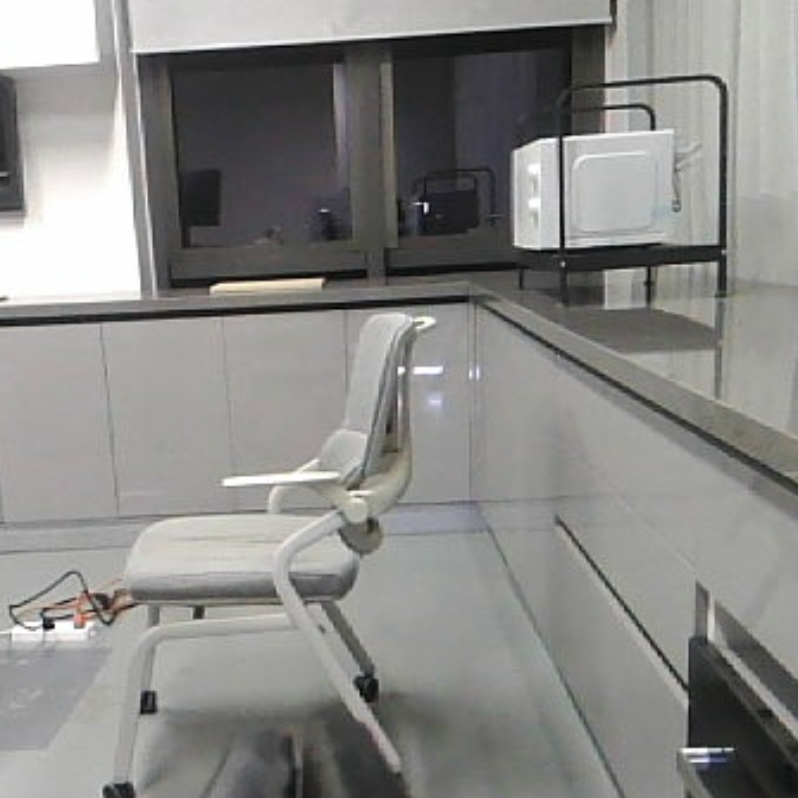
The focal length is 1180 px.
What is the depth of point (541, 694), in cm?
258.9
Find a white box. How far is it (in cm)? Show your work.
Location: (620, 172)
Edge pixels: (590, 136), (597, 245)
Apparent span = sqrt((597 - 590)**2 + (245 - 136)**2) = 109 px
Real span ~ 23.5 cm
Depth = focal length * real span / apparent span = 1180 * 23.5 / 109 = 254.4 cm
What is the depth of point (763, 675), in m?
1.209
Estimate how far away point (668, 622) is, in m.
1.569
